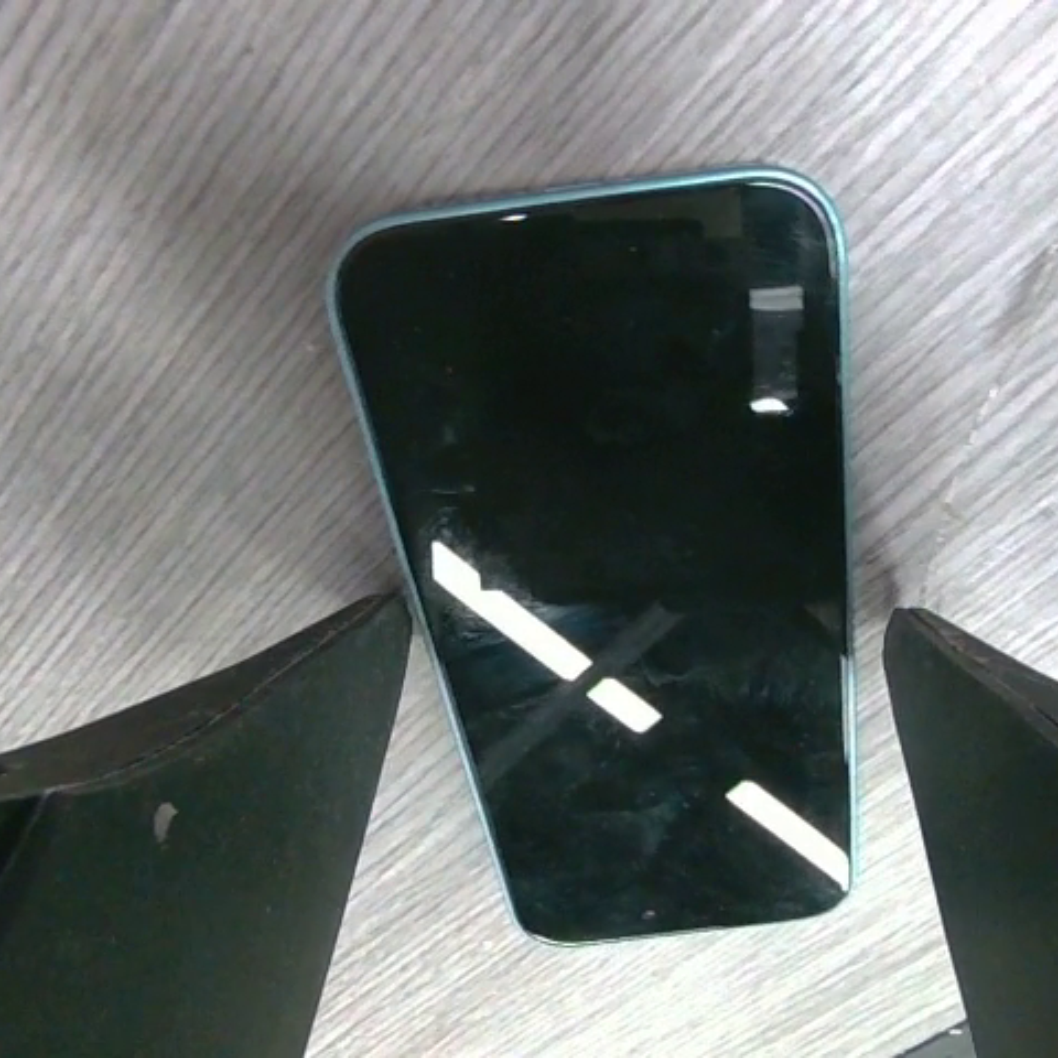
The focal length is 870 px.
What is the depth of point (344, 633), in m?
0.125
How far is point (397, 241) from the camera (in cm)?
11.6
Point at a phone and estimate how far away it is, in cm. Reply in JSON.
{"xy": [598, 373], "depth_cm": 12.5}
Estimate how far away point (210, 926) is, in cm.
8.7
